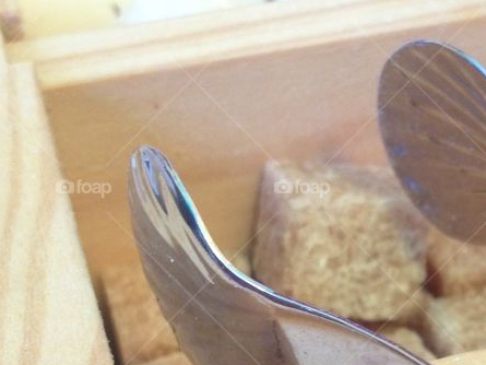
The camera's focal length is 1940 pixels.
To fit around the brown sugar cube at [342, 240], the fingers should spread 1.7 centimeters.
